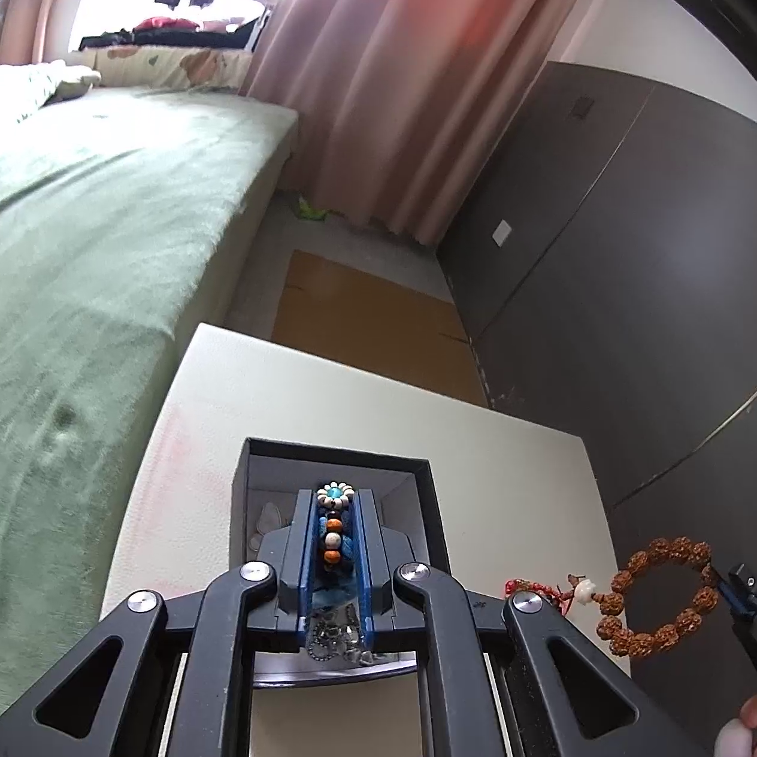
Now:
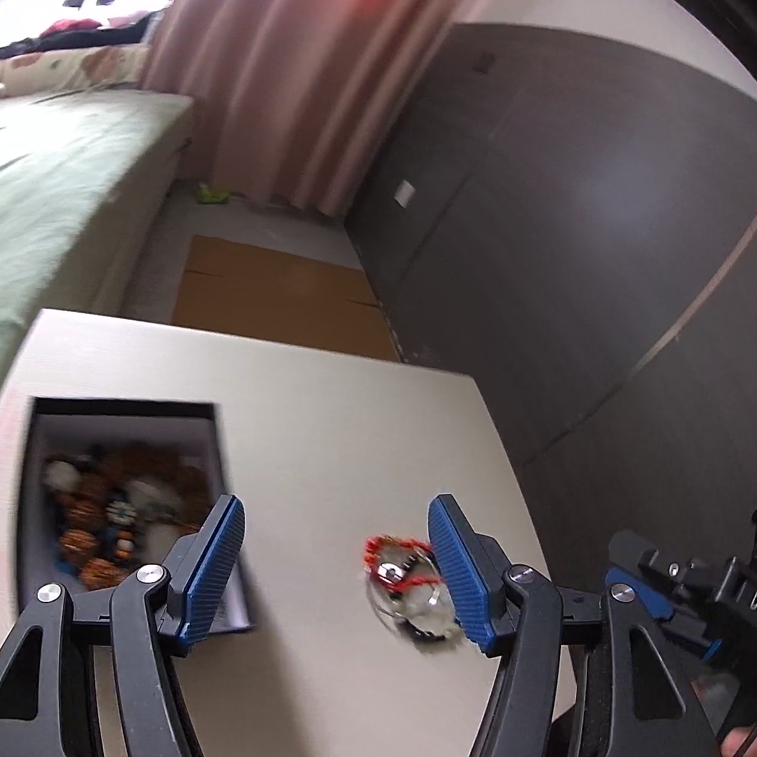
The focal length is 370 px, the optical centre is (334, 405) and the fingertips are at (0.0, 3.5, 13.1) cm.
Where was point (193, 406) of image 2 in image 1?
[409, 461]
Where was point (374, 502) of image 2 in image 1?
[488, 550]
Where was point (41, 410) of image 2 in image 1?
[253, 451]
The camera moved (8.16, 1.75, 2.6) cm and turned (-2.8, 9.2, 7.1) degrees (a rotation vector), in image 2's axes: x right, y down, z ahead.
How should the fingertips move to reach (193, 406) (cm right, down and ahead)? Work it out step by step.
Same point in image 1: (409, 461)
Lens distortion: small
Without the rotation = (409, 461) rotated by (2.8, -9.2, -7.1) degrees = (354, 436)
Shift in x = 354 - 193 = 161 px
Pixels from centre = 354 - 334 = 20 px
Depth = (focal length * move right - pixels from centre * move ahead) / shift = (370 * 8.16 - 20 * 2.6) / 161 = (3019.2 - 52) / 161 = 2967.2 / 161 = 18.4 cm
Right of the camera: about -7.4 cm
Down from the camera: about 0.1 cm
Offset = (right, down, depth) - fingertips = (-7.4, 0.1, 18.4) - (0.0, 3.5, 13.1) = (-7.4, -3.4, 5.3) cm
Between the fingers? no
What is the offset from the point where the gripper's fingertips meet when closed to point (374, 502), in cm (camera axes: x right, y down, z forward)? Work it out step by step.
Same point in image 1: (488, 550)
Lens distortion: too large to triangulate
Depth: about 25.5 cm
Right of the camera: about 2.8 cm
Down from the camera: about 6.9 cm
Offset = (right, down, depth) - fingertips = (2.8, 6.9, 25.5) - (0.0, 3.5, 13.1) = (2.8, 3.4, 12.4) cm
Between the fingers? no
